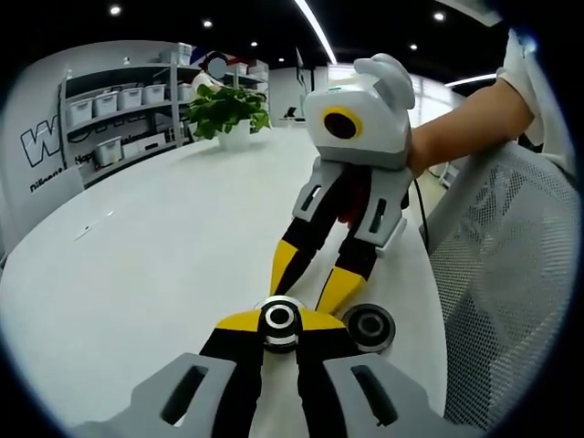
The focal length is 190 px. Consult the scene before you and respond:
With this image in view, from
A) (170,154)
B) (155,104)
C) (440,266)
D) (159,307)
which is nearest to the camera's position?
(159,307)

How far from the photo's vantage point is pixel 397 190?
4.78 inches

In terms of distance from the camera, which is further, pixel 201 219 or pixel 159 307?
pixel 201 219

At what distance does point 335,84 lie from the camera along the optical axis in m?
0.105

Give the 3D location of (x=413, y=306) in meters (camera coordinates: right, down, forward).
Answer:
(0.115, 0.077, 0.138)

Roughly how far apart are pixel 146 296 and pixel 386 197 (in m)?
0.232

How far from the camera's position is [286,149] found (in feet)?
2.303

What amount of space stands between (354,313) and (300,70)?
7.080 feet

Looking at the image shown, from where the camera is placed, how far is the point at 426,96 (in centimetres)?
341.1

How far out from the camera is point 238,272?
0.599 feet

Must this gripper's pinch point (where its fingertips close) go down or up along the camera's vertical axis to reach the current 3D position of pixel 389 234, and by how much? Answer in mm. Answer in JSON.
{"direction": "up", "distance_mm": 50}

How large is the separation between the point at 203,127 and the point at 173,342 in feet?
2.515

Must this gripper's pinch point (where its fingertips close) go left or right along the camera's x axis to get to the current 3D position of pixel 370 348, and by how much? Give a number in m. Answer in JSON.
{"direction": "right", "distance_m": 0.051}

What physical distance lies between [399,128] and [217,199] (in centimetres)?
30.2

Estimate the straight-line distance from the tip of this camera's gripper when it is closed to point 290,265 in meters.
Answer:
0.041

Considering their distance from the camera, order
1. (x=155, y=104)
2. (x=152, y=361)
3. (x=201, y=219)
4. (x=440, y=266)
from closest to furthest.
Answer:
(x=152, y=361)
(x=440, y=266)
(x=201, y=219)
(x=155, y=104)

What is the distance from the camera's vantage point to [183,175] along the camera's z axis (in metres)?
0.477

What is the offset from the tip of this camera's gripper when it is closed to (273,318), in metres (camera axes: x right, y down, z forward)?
(-0.014, 0.009, 0.008)

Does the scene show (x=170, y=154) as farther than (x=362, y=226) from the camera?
Yes

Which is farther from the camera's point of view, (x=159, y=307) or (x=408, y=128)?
(x=159, y=307)

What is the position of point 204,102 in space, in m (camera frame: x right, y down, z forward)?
(-0.328, -0.474, 0.606)

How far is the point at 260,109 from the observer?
687mm

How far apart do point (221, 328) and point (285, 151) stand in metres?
0.676

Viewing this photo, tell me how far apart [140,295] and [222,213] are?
172mm

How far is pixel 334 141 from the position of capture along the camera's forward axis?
0.131 m

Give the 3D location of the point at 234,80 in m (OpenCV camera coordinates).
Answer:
(-0.931, -2.492, 2.637)

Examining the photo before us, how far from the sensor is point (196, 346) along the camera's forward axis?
4.44 inches
